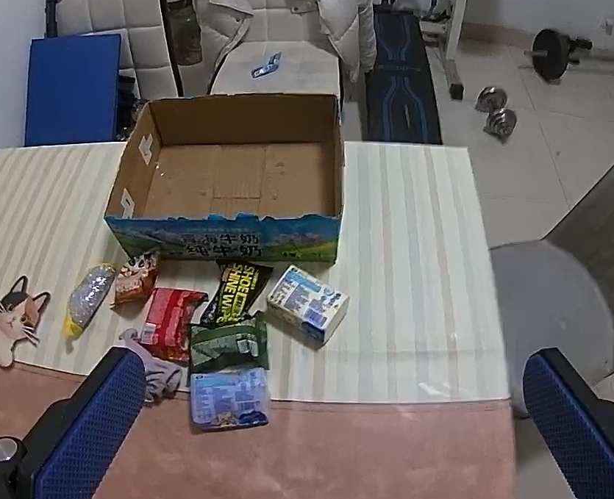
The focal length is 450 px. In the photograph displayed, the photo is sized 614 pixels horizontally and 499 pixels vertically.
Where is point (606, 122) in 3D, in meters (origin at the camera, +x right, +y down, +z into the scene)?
(1.494, -0.623, 1.865)

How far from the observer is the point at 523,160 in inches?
68.00

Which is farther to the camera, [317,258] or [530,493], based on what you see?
[530,493]

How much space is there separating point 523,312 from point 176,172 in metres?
0.790

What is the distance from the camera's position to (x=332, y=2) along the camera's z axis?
4.226ft

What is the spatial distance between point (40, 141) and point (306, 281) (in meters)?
0.911

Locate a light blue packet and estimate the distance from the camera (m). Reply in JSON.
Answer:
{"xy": [229, 399], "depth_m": 0.621}

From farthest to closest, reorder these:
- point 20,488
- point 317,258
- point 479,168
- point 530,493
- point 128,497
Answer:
point 479,168
point 530,493
point 317,258
point 128,497
point 20,488

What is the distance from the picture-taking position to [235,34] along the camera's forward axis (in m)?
1.417

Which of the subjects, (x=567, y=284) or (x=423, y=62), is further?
(x=423, y=62)

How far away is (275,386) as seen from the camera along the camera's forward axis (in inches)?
25.64

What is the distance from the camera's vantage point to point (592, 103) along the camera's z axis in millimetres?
1940

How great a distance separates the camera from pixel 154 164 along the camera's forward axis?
0.877m

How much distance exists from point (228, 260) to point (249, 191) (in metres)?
0.151

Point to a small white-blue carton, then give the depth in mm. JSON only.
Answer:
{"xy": [307, 303], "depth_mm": 686}

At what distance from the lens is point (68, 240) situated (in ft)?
2.643

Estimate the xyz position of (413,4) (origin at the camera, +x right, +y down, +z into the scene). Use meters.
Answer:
(0.525, -1.230, 2.017)

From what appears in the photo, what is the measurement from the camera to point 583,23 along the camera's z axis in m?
1.982

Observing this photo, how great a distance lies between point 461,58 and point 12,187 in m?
2.083
